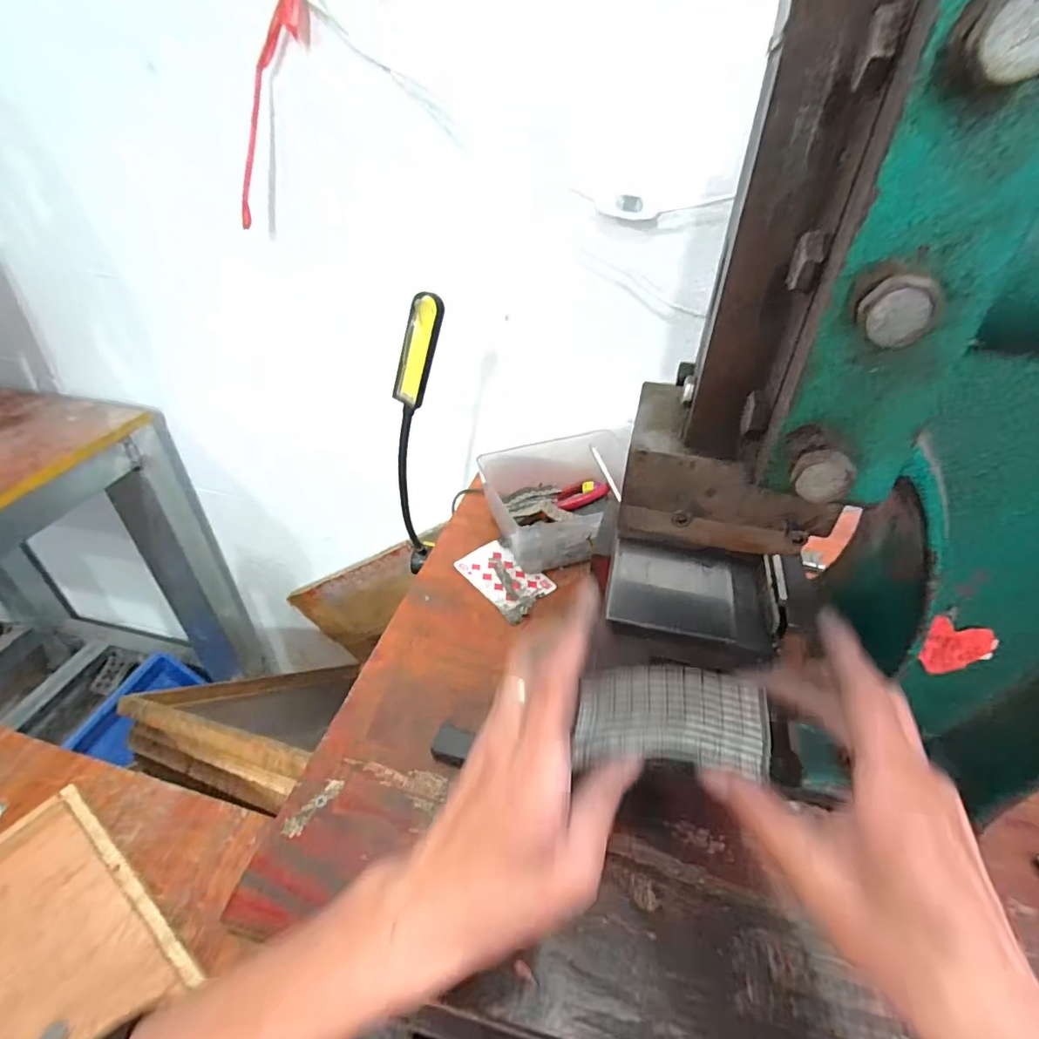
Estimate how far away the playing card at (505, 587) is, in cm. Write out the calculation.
Edges: (470, 553), (529, 612)
Physical size ≈ 7.8 cm
Size in the image = √((529 − 470)² + (612 − 553)²) = 83 px
Focal length ≈ 540 px
Depth = focal length × physical size / size in the image = 540 × 7.8 / 83 = 50.7 cm
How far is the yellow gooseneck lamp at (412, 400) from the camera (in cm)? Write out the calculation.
Edges: (431, 292), (412, 572)
Physical size ≈ 24.2 cm
Size in the image = √((431 − 412)² + (572 − 292)²) = 281 px
Depth = focal length × physical size / size in the image = 540 × 24.2 / 281 = 46.5 cm
